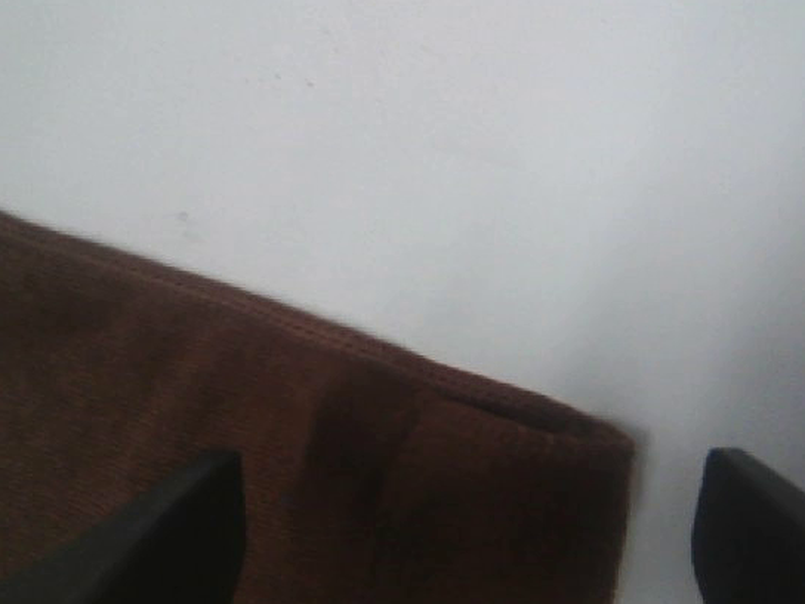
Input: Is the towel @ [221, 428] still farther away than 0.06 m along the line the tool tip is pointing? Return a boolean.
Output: False
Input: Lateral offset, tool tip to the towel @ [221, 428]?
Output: That's 50 mm left.
